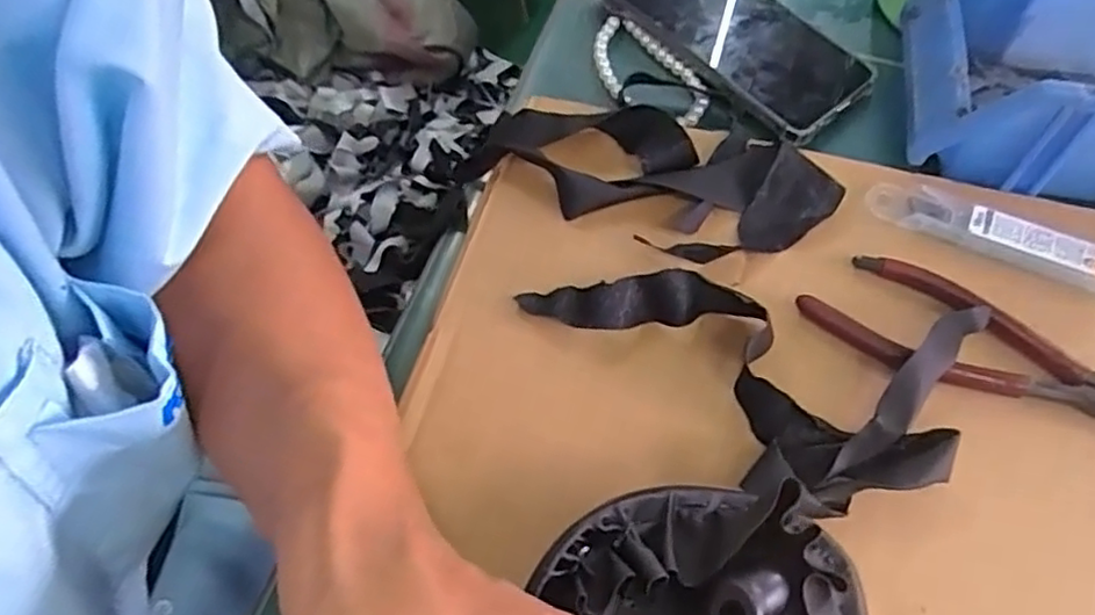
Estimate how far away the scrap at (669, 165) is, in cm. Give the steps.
Endpoints: (484, 140), (839, 204)
True size ≈ 17.8 cm
Size in the image = √((839 - 484)² + (204 - 140)²) = 361 px
Focal length ≈ 730 px
Distance from the camera = focal length · true size / size in the image = 730 · 17.8 / 361 = 36.0 cm
